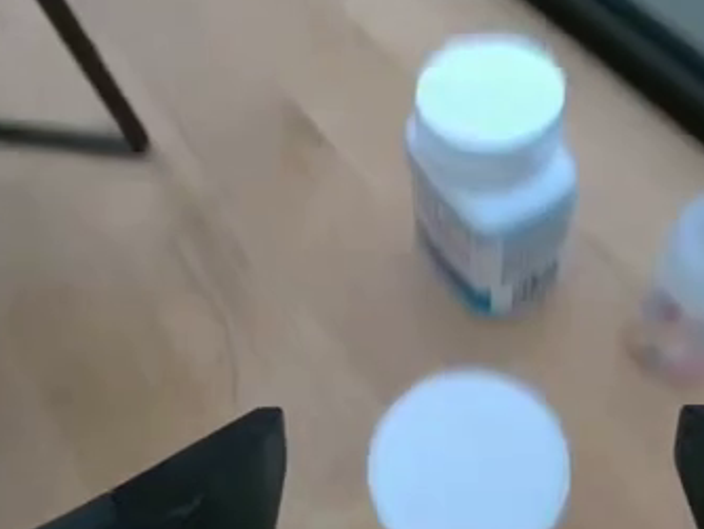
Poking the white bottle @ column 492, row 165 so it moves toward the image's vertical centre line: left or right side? right
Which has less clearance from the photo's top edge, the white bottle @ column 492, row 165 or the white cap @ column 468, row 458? the white bottle
